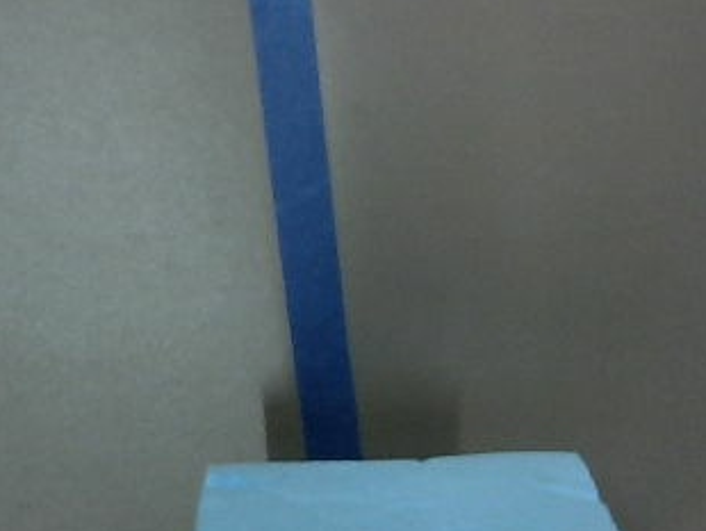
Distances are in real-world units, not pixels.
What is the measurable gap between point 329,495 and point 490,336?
45mm

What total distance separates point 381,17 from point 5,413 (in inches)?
3.85

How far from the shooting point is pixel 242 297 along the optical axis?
18.3 cm

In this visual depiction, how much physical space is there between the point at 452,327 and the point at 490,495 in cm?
3.6

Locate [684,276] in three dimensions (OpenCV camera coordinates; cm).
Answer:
(5.6, 0.2, 18.0)

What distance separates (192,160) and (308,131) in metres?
0.020

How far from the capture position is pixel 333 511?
0.499 feet

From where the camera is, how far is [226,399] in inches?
7.44

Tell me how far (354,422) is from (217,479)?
35mm

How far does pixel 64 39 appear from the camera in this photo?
0.172 m

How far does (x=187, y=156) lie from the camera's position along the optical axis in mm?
177

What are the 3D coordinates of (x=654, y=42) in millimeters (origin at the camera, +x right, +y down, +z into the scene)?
(48, -35, 169)

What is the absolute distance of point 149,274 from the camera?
183 mm

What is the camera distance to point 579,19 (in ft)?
0.553

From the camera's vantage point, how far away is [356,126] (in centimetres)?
17.4

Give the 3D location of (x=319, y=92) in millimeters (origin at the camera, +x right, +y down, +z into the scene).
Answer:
(-5, -28, 173)

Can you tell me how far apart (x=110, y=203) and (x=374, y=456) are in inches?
2.55

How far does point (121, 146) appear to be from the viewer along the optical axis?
177 mm
